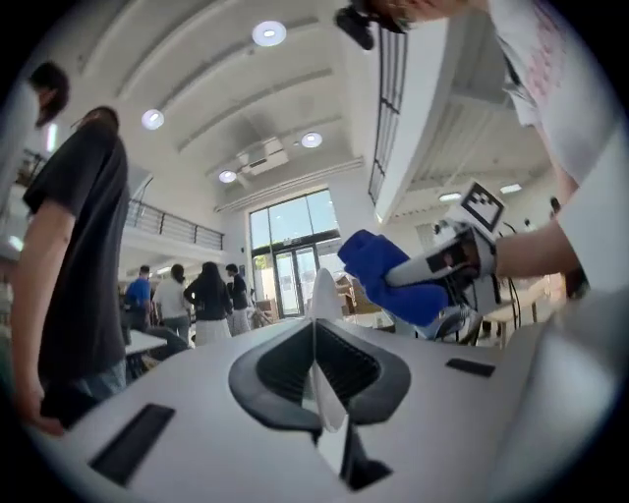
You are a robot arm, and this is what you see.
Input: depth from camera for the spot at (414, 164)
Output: 1.66 meters
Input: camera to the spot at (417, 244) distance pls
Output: 4.02 meters
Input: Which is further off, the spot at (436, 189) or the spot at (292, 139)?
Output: the spot at (292, 139)
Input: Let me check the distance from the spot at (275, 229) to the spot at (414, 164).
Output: 4.75 meters
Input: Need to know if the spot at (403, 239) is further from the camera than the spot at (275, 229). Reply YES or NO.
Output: NO
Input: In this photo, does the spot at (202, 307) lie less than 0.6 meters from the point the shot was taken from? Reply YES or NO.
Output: NO
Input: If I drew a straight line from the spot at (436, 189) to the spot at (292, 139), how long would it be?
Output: 4.57 meters
